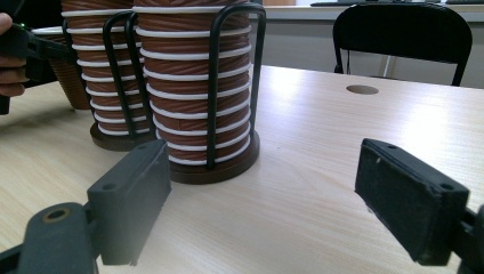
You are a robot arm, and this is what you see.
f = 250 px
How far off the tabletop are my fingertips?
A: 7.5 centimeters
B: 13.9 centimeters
A: 7.5 centimeters

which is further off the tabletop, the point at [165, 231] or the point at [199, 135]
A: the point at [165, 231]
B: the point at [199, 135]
B: the point at [199, 135]

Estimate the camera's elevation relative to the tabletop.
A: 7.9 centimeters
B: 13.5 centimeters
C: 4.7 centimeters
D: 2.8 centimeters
B: 13.5 centimeters

